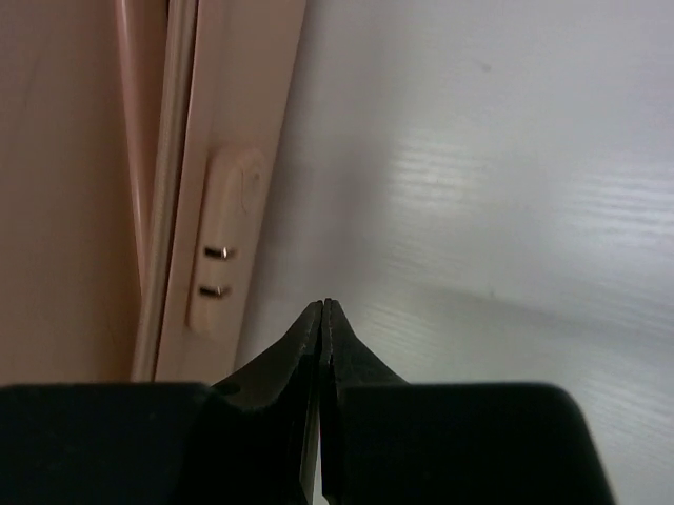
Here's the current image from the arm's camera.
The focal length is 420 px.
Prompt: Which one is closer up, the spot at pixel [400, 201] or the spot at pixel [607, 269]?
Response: spot at pixel [607, 269]

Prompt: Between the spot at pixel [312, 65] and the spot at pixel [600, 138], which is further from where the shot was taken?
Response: spot at pixel [312, 65]

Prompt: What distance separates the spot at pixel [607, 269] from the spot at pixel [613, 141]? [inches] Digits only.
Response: 2.2

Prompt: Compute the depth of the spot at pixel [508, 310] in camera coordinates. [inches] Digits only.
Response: 8.0

